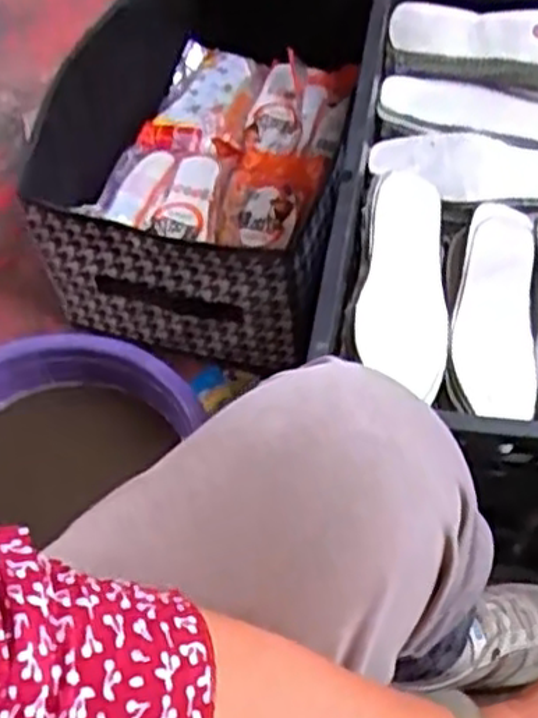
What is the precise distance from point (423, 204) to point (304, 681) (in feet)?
1.662

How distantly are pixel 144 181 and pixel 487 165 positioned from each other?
0.446 meters

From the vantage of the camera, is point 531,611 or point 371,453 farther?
point 531,611

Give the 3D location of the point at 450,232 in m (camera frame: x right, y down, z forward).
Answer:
(0.159, -0.107, 0.760)

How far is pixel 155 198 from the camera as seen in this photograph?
1003 mm

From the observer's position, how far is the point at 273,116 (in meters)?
1.069

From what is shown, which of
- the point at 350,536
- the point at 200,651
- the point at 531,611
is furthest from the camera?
the point at 531,611

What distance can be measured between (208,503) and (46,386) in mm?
578

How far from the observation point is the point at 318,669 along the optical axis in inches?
12.62

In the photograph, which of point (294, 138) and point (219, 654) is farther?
point (294, 138)

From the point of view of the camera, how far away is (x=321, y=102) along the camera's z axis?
109.6 cm

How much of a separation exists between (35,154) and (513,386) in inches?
23.98

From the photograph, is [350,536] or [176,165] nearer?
[350,536]

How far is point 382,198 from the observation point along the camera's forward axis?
71.3 cm

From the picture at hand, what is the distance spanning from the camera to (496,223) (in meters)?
0.737

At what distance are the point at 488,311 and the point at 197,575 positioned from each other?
414 mm

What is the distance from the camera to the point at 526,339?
25.94 inches

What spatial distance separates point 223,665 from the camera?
0.295 meters

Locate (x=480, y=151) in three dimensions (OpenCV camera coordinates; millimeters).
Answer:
(188, -179, 781)

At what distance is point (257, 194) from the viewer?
38.40 inches

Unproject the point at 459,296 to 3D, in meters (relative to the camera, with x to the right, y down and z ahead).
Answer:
(0.153, -0.048, 0.690)

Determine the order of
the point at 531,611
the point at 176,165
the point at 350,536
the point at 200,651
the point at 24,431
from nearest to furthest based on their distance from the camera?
1. the point at 200,651
2. the point at 350,536
3. the point at 531,611
4. the point at 24,431
5. the point at 176,165

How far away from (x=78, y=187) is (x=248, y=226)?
202mm
